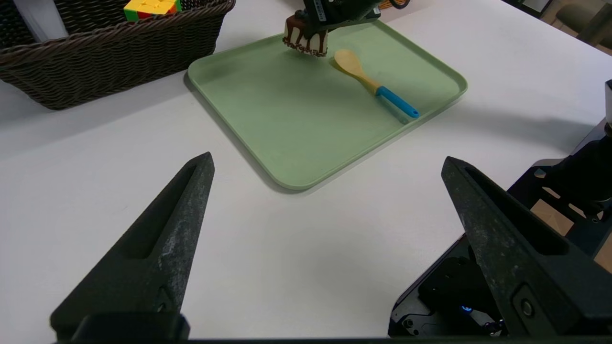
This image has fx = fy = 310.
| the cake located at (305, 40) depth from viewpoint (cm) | 44 |
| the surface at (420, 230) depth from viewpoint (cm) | 34 |
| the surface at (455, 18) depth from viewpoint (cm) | 66 |
